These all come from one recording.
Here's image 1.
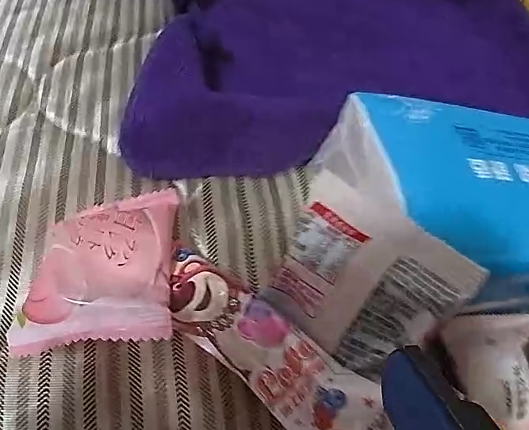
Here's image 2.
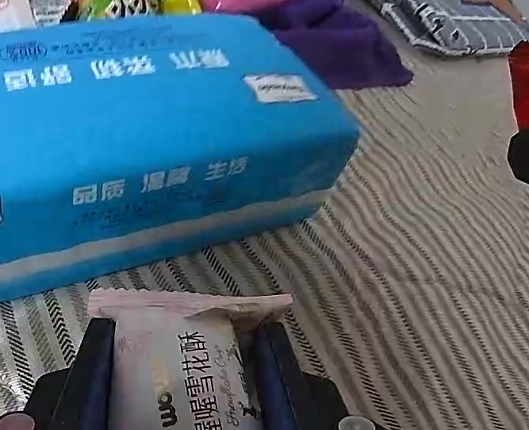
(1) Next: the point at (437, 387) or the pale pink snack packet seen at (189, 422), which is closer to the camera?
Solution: pale pink snack packet seen at (189, 422)
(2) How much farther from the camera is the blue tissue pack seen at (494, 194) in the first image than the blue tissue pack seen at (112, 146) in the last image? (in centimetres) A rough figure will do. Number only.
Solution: 5
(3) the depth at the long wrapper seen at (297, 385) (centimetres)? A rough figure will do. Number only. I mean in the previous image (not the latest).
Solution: 14
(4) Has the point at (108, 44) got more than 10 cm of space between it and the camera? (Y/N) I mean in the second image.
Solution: Y
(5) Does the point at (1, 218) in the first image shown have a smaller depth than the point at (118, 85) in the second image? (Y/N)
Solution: N
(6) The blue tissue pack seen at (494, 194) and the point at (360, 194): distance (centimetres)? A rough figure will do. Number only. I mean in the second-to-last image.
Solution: 6
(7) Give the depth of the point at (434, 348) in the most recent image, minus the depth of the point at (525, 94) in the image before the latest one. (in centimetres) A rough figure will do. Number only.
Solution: -15
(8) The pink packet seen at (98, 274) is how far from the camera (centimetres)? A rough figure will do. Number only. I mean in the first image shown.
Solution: 15
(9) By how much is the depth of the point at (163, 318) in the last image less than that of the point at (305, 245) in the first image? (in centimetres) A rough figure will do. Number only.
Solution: 5
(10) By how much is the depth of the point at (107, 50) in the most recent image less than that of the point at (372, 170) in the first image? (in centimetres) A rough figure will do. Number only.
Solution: 3
